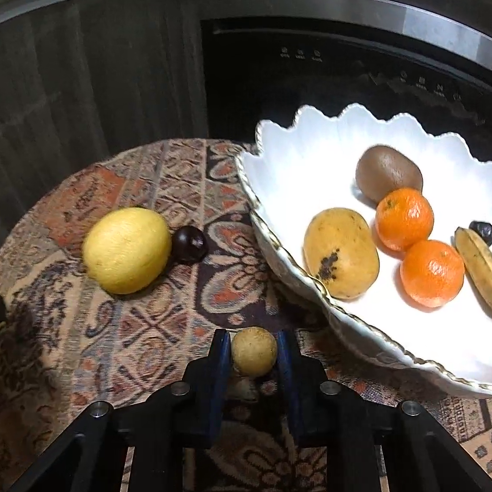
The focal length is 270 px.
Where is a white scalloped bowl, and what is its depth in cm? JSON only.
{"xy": [301, 173], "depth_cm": 21.7}
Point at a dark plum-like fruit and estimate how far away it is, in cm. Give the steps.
Location: (188, 249)
Edges: (189, 225), (189, 263)
Span in the image = 263 - 225 = 38 px
Actual span ≈ 2.7 cm
Distance = focal length × actual span / span in the image = 270 × 2.7 / 38 = 19.2 cm
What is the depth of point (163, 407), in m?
0.067
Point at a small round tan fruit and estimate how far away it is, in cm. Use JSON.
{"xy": [254, 348], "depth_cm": 11.5}
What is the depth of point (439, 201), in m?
0.227
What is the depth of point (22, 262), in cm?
19.4
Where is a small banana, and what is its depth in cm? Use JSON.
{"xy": [485, 276], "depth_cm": 14.8}
